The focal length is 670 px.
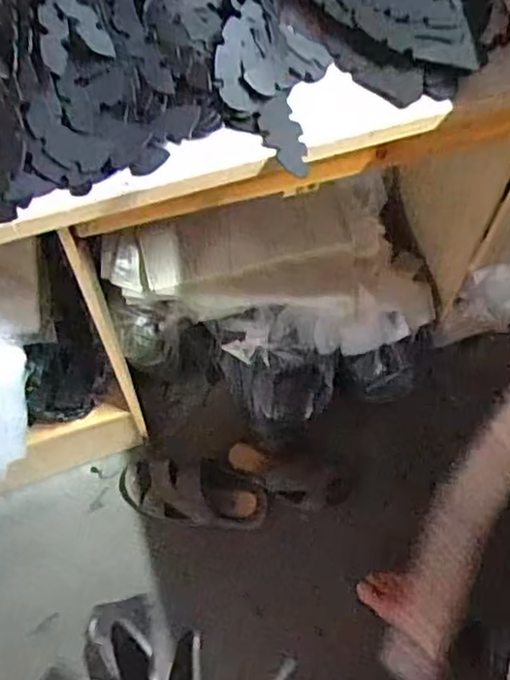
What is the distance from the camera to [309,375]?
1184mm

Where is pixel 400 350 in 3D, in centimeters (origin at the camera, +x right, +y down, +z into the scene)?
(26.0, 2.0, 119.3)

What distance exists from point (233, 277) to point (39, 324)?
12.54 inches

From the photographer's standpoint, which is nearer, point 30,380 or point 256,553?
point 30,380

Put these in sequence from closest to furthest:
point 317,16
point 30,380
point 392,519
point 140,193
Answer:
point 140,193
point 317,16
point 30,380
point 392,519

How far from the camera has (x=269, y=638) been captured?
1138 millimetres

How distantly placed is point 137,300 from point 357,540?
1.901 feet

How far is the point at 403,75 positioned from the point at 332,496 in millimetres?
733

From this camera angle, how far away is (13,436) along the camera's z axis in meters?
1.06

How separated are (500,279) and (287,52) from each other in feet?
1.92

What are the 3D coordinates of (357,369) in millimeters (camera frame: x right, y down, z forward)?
(182, 53, 1193)

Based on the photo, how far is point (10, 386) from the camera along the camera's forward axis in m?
1.02

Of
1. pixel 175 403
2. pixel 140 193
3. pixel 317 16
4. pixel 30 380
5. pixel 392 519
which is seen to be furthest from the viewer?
pixel 175 403

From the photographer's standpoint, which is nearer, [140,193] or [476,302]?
[140,193]

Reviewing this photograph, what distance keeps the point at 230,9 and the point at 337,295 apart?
0.52m

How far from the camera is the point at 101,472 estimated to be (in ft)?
4.15

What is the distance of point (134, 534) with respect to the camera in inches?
47.73

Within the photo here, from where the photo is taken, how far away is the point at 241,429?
1.31 metres

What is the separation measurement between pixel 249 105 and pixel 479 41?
252mm

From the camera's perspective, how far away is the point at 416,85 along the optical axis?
705 mm

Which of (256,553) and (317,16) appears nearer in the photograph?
(317,16)

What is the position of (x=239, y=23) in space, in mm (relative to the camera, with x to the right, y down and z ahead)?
(-15, -310, 677)

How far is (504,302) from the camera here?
1.16 meters
